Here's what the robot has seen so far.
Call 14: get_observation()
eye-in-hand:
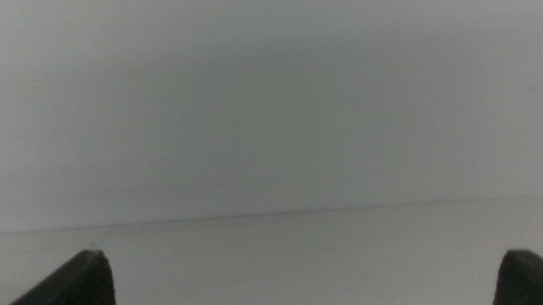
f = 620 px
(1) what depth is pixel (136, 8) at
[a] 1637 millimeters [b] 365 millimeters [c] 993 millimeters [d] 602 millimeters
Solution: d
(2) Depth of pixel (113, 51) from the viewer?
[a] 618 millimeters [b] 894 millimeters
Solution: a
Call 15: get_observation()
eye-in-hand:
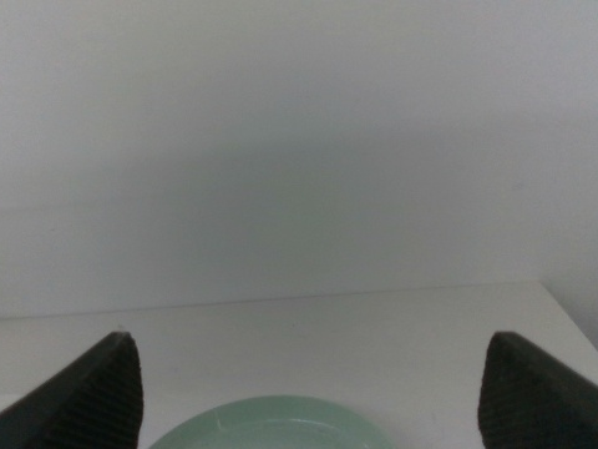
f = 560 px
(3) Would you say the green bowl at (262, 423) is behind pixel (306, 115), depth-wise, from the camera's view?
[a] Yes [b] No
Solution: b
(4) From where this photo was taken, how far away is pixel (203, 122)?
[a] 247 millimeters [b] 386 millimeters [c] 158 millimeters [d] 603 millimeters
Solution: d
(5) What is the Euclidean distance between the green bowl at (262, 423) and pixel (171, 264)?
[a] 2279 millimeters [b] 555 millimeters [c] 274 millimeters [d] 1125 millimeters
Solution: c
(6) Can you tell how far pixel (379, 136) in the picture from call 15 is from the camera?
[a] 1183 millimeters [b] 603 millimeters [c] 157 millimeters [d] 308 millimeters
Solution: b
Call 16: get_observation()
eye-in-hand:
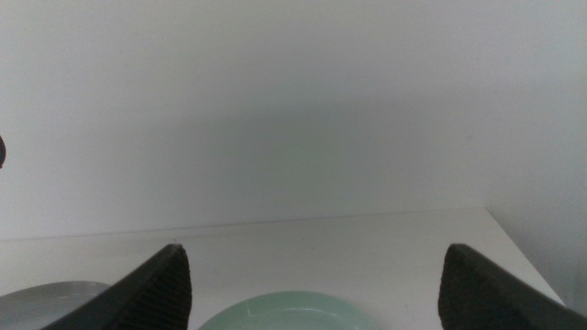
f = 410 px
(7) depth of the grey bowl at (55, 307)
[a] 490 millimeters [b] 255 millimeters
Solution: a
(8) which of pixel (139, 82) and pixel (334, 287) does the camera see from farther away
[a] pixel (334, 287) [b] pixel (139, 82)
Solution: b
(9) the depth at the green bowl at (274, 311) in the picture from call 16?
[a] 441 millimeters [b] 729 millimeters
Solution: a
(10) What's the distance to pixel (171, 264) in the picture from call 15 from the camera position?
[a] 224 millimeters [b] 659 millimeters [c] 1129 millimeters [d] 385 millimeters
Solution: b
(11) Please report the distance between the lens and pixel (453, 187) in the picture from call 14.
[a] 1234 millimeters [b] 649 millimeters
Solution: b
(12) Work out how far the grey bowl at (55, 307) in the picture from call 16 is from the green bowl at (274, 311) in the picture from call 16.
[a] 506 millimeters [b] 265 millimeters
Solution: b
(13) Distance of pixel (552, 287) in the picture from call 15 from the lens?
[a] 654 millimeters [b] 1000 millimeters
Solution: a
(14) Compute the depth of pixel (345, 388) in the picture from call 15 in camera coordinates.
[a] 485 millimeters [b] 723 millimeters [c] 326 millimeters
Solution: a
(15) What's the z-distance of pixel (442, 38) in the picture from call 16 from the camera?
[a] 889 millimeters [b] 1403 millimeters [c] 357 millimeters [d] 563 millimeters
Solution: d
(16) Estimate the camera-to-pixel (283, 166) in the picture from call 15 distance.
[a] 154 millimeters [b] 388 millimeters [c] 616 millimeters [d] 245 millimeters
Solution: c
